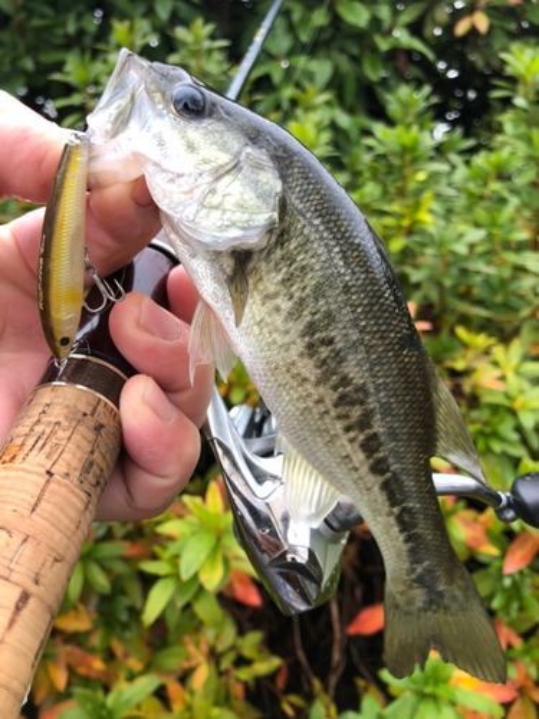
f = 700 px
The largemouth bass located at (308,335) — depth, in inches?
The depth of the largemouth bass located at (308,335) is 8.0 in.
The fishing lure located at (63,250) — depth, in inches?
The depth of the fishing lure located at (63,250) is 7.1 in.
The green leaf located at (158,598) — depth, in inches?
The depth of the green leaf located at (158,598) is 12.3 in.
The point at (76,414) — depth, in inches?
The depth of the point at (76,414) is 7.7 in.
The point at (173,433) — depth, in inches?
The depth of the point at (173,433) is 8.8 in.
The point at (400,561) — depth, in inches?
The depth of the point at (400,561) is 9.5 in.
